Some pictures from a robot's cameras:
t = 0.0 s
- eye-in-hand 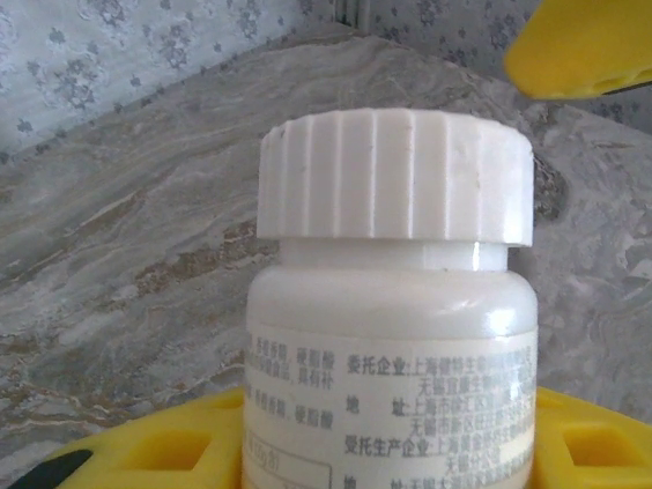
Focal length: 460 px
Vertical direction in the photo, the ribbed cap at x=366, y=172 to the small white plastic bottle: down.
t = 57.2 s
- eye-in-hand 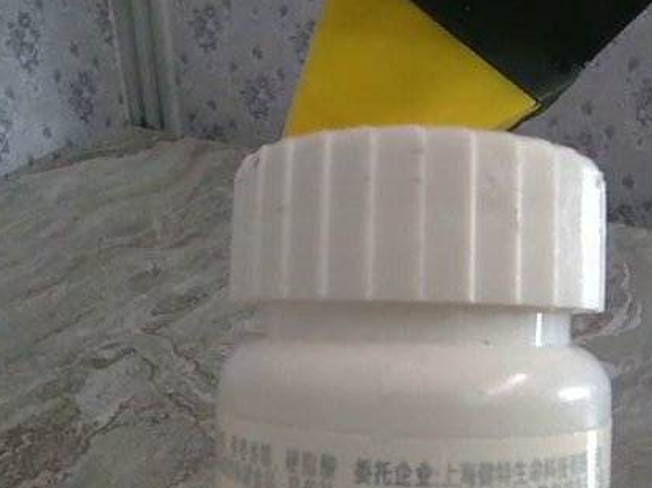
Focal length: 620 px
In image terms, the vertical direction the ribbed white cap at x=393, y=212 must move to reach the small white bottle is down.
